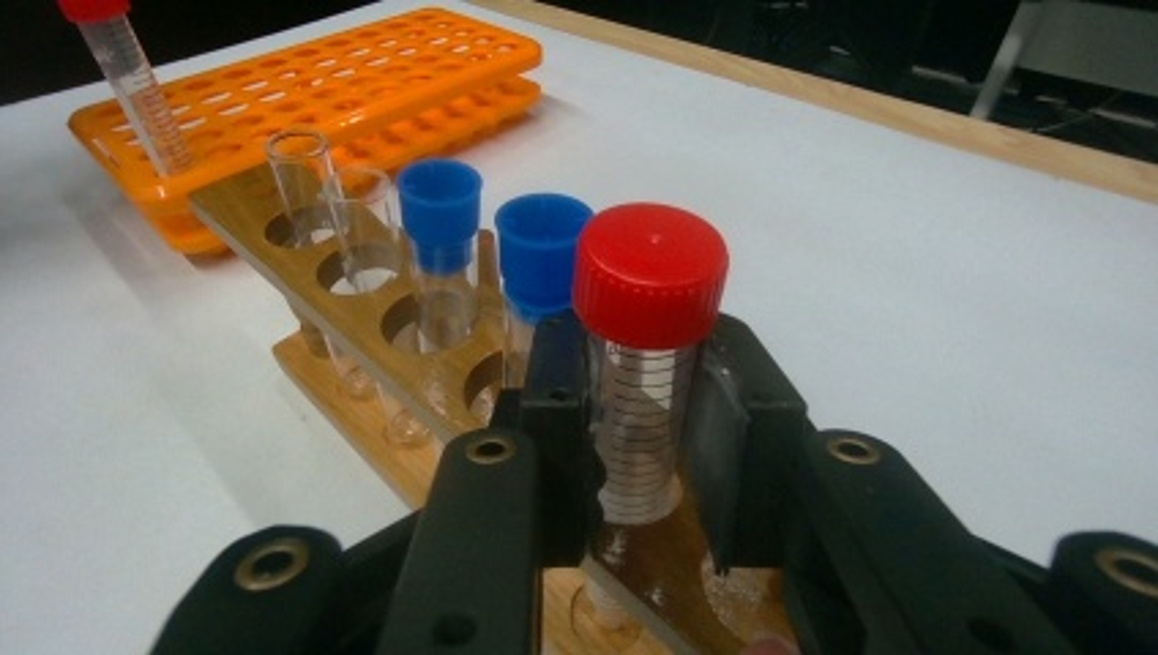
> Is the orange rack near (408, 85) positioned on the right or on the left of the end red-capped tube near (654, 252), as seen in the image?
left
> The orange rack near (408, 85) remains still. In the picture, must the end red-capped tube travel down or up to get to it?
up
> Is the width of the end red-capped tube greater than 3 centimeters? Write 1 for yes and 0 for no.
0
> Considering the location of the blue cap near (542, 222), what displacement along the camera's left/right, up/down and forward/back would the end red-capped tube near (654, 252) need to reach it?
1.4 centimeters to the left, 0.6 centimeters up, 1.7 centimeters forward
> If the robot picked up the orange rack near (408, 85) and set it down at the end red-capped tube, would the object move farther from the camera or closer to the camera?
closer
